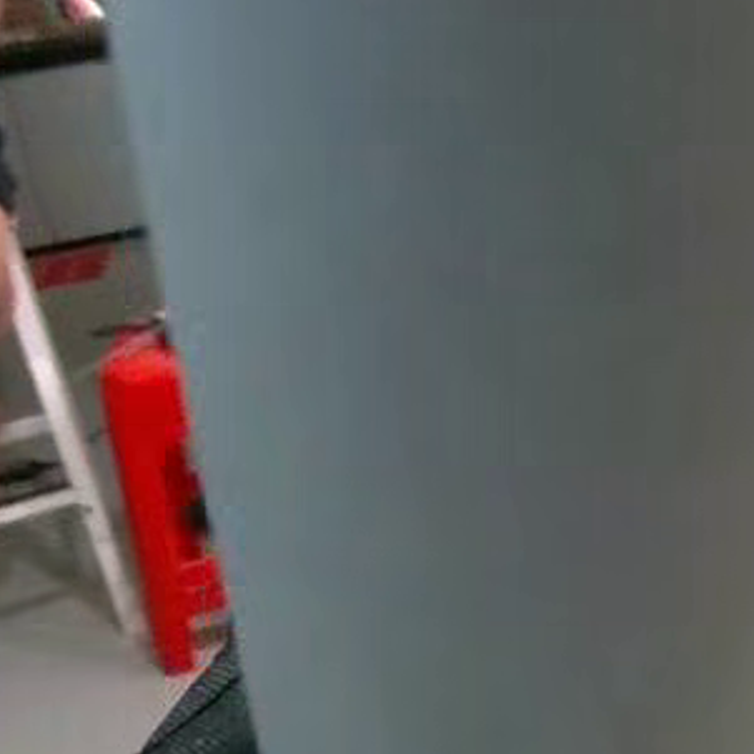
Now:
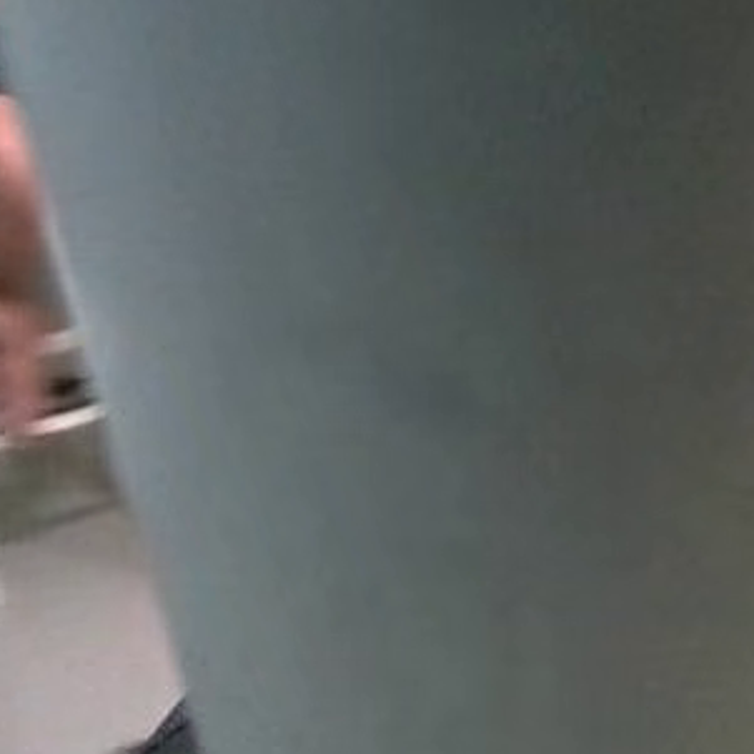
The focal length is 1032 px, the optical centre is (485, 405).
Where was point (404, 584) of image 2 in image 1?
out of view
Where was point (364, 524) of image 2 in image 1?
out of view
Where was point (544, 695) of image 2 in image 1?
out of view
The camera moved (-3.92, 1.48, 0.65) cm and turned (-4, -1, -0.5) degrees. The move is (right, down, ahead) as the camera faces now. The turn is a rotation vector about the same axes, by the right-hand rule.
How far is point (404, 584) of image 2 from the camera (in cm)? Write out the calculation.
Match in image 1: out of view, so can't triangulate
Estimated depth ≈ 4.9 cm
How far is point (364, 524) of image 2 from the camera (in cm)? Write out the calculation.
Match in image 1: out of view, so can't triangulate
Estimated depth ≈ 4.8 cm
